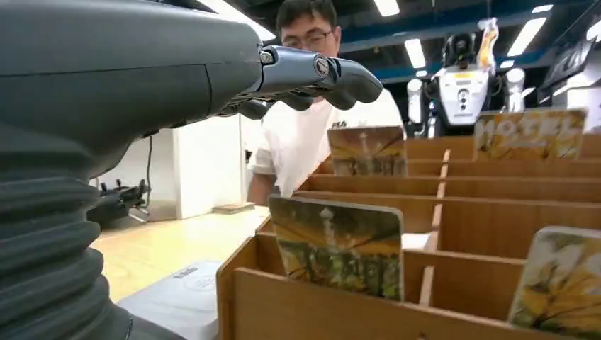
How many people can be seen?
There is one person.

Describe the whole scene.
A dark mechanical hand with a ribbed wrist extends in from the left, next to a wooden rack divided into compartments with picture cards standing in them. Behind the rack is a person with glasses and a white shirt, and a black and white robot is further back on the right. The room has bright ceiling lights and a light wooden tabletop on the left.

please estimate depth for pixel [451, 231]
[inches] Tell me briefly.
Its depth is about 6.7 inches.

Which lies at a shorter distance from the camera: pixel [377, 222] or pixel [539, 222]? Tell me briefly.
Pixel [377, 222] is closer.

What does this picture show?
A dark robotic hand reaches out beside a wooden rack holding picture cards, with a person and a robot in the background.

please estimate depth for the yellow-green card at [338, 244]
[inches] Tell me briefly.
Roughly 4.7 inches.

